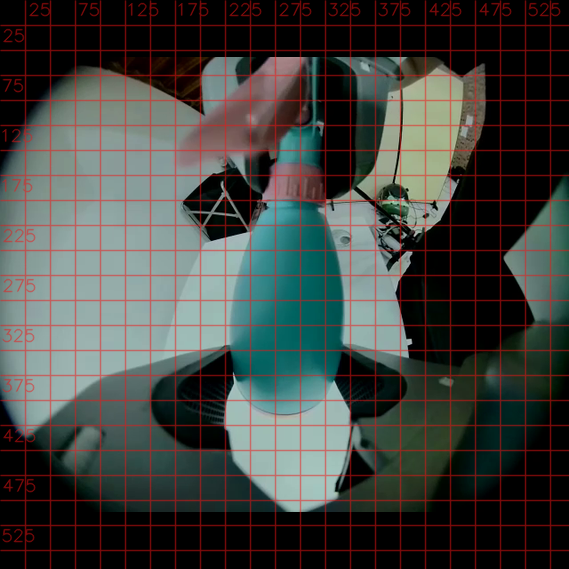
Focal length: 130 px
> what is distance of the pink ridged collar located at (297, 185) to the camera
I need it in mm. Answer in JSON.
{"value_mm": 54}
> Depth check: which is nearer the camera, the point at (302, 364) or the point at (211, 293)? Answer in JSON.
{"value": "point at (302, 364)"}
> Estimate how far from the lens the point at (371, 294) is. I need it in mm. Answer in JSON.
{"value_mm": 248}
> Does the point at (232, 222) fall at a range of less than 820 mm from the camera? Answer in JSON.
{"value": false}
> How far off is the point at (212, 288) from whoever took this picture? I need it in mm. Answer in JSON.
{"value_mm": 369}
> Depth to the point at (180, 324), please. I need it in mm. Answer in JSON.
{"value_mm": 341}
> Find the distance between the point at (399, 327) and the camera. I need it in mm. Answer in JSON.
{"value_mm": 202}
